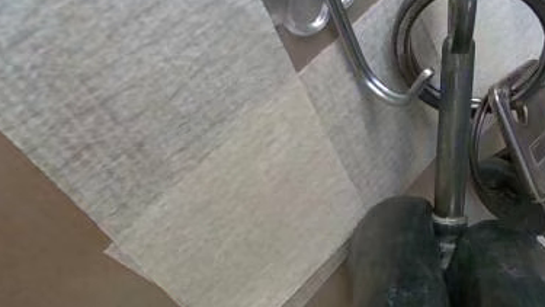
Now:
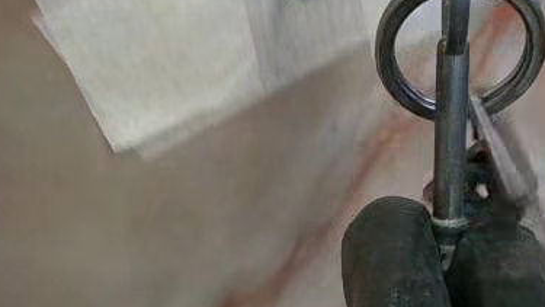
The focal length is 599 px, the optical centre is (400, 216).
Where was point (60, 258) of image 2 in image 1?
out of view
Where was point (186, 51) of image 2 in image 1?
[279, 214]
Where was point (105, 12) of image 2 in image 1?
[180, 211]
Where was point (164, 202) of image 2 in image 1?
out of view
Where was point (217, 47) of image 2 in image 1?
[311, 195]
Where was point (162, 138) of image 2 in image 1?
out of view
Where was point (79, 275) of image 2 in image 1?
out of view
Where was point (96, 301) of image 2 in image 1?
out of view
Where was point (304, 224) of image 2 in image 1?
out of view
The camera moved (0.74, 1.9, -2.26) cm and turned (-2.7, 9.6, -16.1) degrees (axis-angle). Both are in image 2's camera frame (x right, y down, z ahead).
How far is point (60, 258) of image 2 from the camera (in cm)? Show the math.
Match in image 1: out of view, so can't triangulate
Depth by eye ≈ 11.7 cm
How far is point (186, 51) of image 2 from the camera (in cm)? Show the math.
Match in image 1: (279, 214)
Lens distortion: small
Without the rotation = (279, 214) rotated by (2.7, -9.6, 16.1) degrees = (180, 135)
Shift in y = 135 − 51 = 84 px
Pixels from centre = 135 − 216 = -81 px
Depth = (focal length × move down − pixels from centre × move ahead) ÷ shift = (599 × 1.9 − (-81) × (-2.26)) ÷ 84 = (1138.1 − 183.06) ÷ 84 = 955.04 ÷ 84 = 11.4 cm
